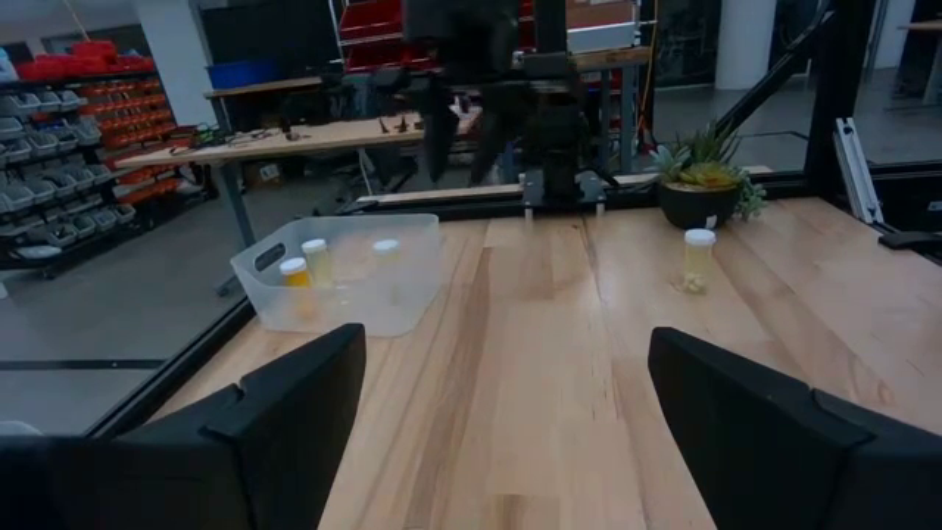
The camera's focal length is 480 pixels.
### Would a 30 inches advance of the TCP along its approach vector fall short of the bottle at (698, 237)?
No.

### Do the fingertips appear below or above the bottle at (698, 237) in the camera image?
Below.

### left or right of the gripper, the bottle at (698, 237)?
Right.

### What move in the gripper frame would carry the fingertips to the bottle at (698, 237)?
8.0 inches to the right, 2.8 inches down and 13.5 inches forward.

